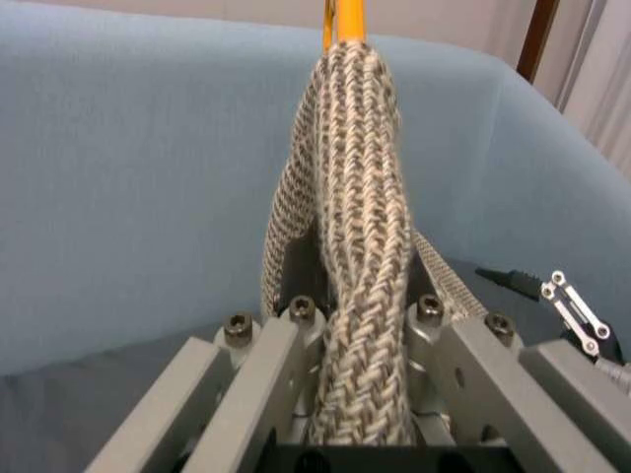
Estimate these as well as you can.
Along the viewing direction, how far away is the surface at 428,164?
Options: 153.7 cm | 71.5 cm | 33.3 cm
Answer: 71.5 cm
Would you say the surface at 449,145 is behind the surface at 114,377, depth-wise, from the camera's view?
Options: Yes | No
Answer: Yes
Distance from camera: which is greater, the surface at 67,199 or the surface at 481,236?
Options: the surface at 67,199 | the surface at 481,236
Answer: the surface at 481,236
